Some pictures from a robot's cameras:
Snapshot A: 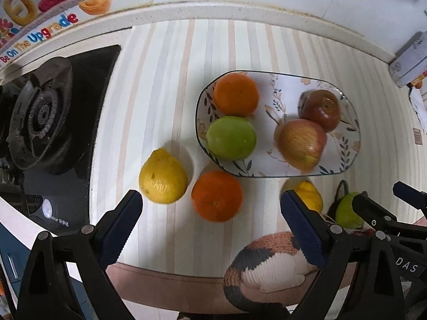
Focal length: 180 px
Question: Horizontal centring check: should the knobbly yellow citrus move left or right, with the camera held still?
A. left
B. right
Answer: A.

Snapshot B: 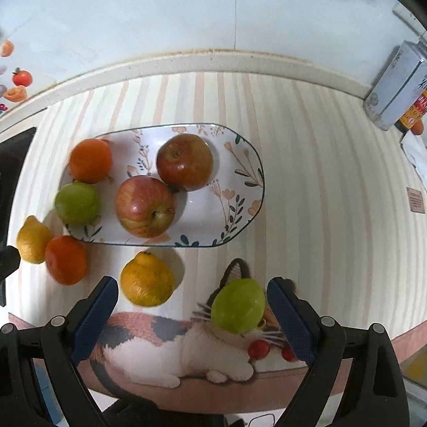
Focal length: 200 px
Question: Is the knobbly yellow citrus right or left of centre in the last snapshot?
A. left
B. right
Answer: A.

